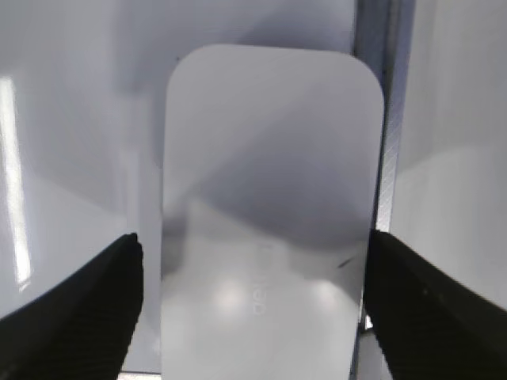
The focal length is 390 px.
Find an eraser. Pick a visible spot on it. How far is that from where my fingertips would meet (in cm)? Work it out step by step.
Where the fingertips would meet: at (251, 256), depth ≈ 12.1 cm
Eraser: at (269, 206), depth ≈ 11.4 cm
Ahead = object depth - fingertip depth = 11.4 - 12.1 = -0.7 cm
Right of the fingertips ≈ 0.5 cm
Down from the fingertips ≈ -1.6 cm
Straight-line distance = √(ahead² + right² + down²) = √((-0.7)² + 0.5² + (-1.6)²) = 1.8 cm
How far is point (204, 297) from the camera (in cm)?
12.0
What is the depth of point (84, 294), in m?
0.084
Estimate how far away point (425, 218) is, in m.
0.149
